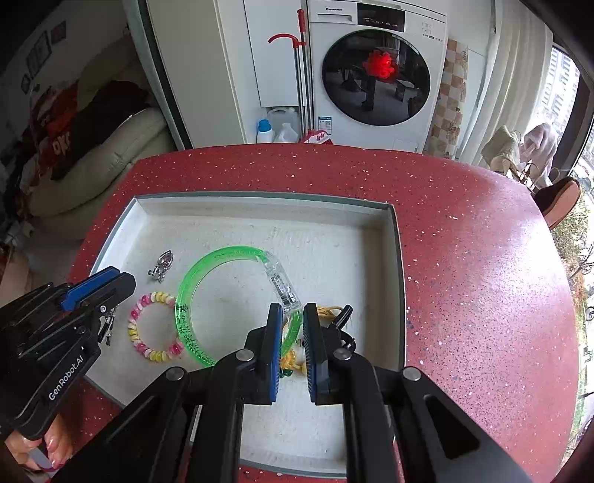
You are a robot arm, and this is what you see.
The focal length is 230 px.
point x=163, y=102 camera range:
67.7cm
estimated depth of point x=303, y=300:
17.8cm
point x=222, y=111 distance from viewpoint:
72.0cm
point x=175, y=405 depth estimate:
4.9cm
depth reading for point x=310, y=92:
79.7cm
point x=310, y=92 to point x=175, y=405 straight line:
105.3cm
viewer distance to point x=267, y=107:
98.1cm
